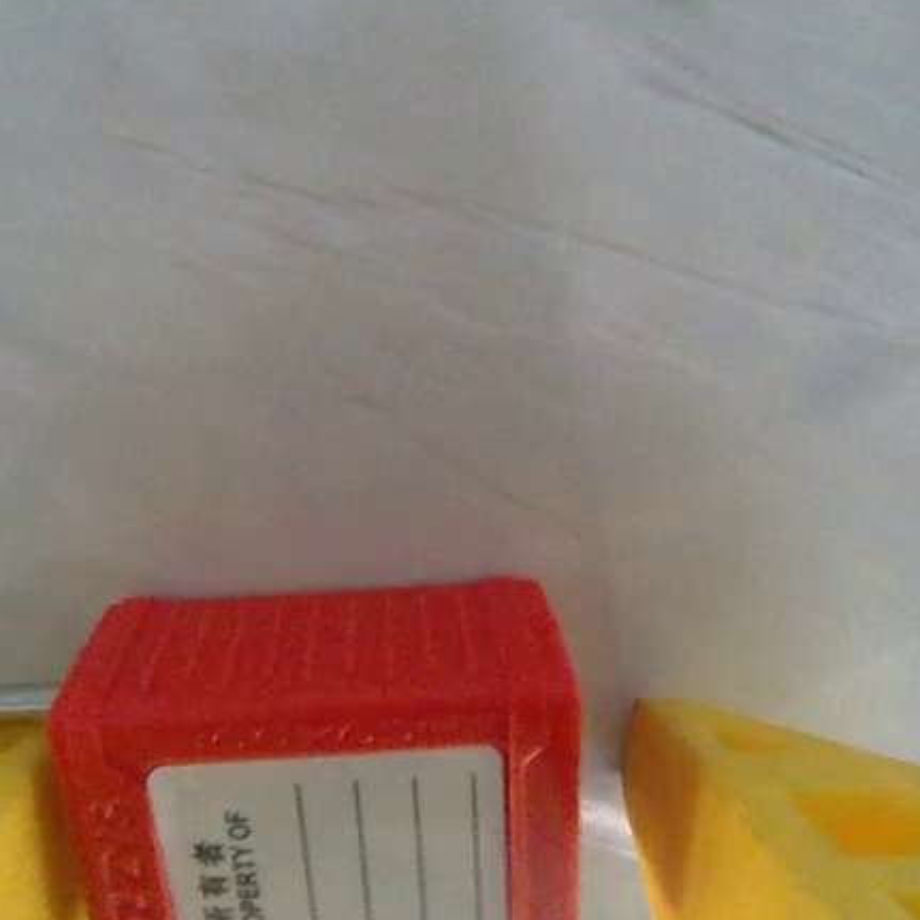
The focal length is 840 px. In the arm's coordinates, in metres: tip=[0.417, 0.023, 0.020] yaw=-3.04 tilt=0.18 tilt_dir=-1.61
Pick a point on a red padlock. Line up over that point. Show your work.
Red padlock: pixel (325, 765)
Spot straight below the gripper: (370, 744)
Error right in the image ≈ -0.005 m
Error up in the image ≈ 0.013 m, after correcting for the viewing angle (in raw pixels, the point is below the landing spot)
Image right, in the arm's axes = (cos(yaw), sin(yaw)) = (cos(-3.04), sin(-3.04)) = (-0.995, -0.101)
Image up, in the arm's axes = (-sin(yaw), cos(yaw)) = (0.101, -0.995)
Move = error right · image right + error up · image up = -0.005 · (-0.995, -0.101) + 0.013 · (0.101, -0.995) = (0.006, -0.012) m
New position = tip + move = (0.417, 0.023) + (0.006, -0.012) = (0.423, 0.011) m
Length of the move = √(0.006² + (-0.012)²) = 0.013 m
Lined up before moving (within 0.02 m)? 0.013 < 0.02, so yes
